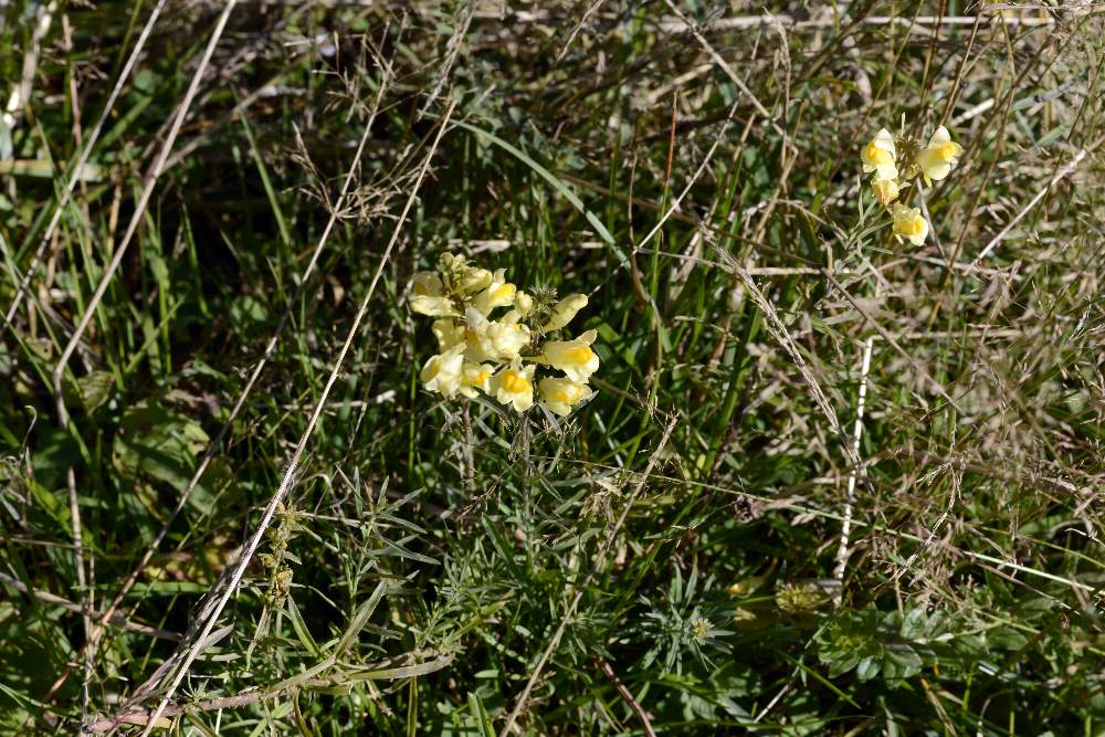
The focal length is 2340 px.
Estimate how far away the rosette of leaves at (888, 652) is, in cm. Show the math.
Endpoints: (815, 647), (983, 643)
True span ≈ 5.4 cm
Span in the image = sqrt((983 - 815)^2 + (647 - 643)^2) = 168 px
Distance from the camera = focal length * true span / span in the image = 2340 * 5.4 / 168 = 75.2 cm
